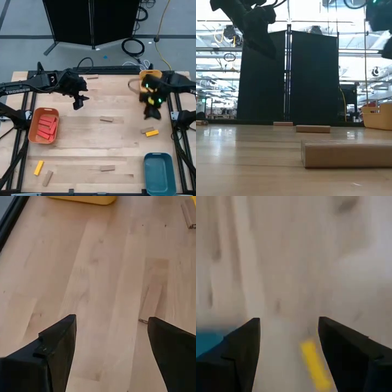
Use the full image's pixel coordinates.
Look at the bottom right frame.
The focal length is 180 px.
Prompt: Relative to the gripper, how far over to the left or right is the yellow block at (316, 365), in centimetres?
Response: Right 5cm.

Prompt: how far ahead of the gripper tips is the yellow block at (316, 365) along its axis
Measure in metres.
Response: 0.12m.

